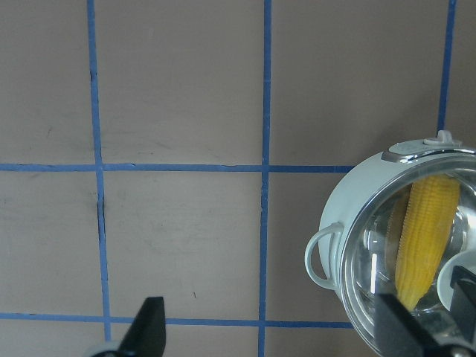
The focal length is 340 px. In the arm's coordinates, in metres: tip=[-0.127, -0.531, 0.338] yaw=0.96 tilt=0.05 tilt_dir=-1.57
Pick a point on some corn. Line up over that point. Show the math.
Corn: pixel (433, 200)
Spot straight below the gripper: (258, 187)
Error right in the picture ≈ 0.201 m
Error up in the picture ≈ -0.001 m
Picture right, in the arm's axes = (cos(yaw), sin(yaw)) = (cos(0.96), sin(0.96)) = (0.574, 0.819)
Picture up, in the arm's axes = (-sin(yaw), cos(yaw)) = (-0.819, 0.574)
Move = error right * picture right + error up * picture up = 0.201 * (0.574, 0.819) + (-0.001) * (-0.819, 0.574) = (0.116, 0.164) m
New position = tip + move = (-0.127, -0.531) + (0.116, 0.164) = (-0.011, -0.367) m
Distance to move = sqrt(0.116^2 + 0.164^2) = 0.201 m
Already lined up (within 0.02 m)? 0.201 >= 0.02, so no
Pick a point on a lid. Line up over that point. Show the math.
Lid: pixel (417, 222)
Spot straight below the gripper: (258, 187)
Error right in the picture ≈ 0.187 m
Error up in the picture ≈ -0.030 m
Picture right, in the arm's axes = (cos(yaw), sin(yaw)) = (cos(0.96), sin(0.96)) = (0.574, 0.819)
Picture up, in the arm's axes = (-sin(yaw), cos(yaw)) = (-0.819, 0.574)
Move = error right * picture right + error up * picture up = 0.187 * (0.574, 0.819) + (-0.030) * (-0.819, 0.574) = (0.132, 0.136) m
New position = tip + move = (-0.127, -0.531) + (0.132, 0.136) = (0.005, -0.395) m
Distance to move = sqrt(0.132^2 + 0.136^2) = 0.190 m
Already lined up (within 0.02 m)? 0.190 >= 0.02, so no
